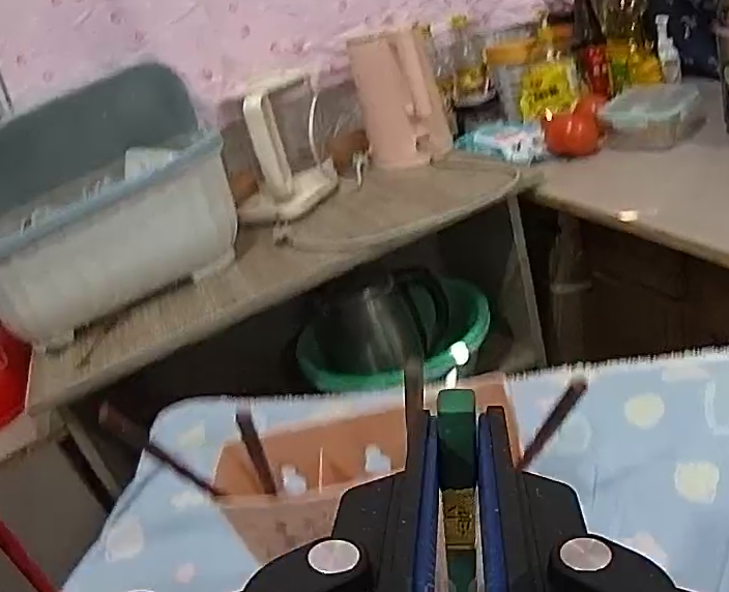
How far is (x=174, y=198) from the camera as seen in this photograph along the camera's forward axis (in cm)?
83.8

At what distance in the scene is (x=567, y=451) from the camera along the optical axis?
48.6 centimetres

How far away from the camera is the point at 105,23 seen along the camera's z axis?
0.949 metres

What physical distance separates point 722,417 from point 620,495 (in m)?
0.109

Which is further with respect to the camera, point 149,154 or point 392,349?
point 392,349

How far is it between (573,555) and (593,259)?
107.2 cm

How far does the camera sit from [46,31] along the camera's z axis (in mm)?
919

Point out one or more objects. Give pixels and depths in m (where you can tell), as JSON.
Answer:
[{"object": "pink utensil basket", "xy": [289, 500], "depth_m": 0.351}, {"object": "red chopstick", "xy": [17, 558]}]

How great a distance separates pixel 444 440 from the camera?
116 mm

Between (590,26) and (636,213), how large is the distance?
58.6cm

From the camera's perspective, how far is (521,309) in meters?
1.101

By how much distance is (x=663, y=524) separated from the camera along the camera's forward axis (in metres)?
0.396

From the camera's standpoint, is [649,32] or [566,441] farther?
[649,32]

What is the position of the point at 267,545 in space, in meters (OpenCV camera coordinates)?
(-0.064, 0.155, 0.379)

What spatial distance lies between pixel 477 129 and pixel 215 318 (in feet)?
2.082

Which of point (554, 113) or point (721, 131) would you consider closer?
point (721, 131)

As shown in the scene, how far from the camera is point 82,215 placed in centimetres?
78.6

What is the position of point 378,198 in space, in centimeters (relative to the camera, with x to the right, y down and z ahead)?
(2.1, -15.4, 101.1)
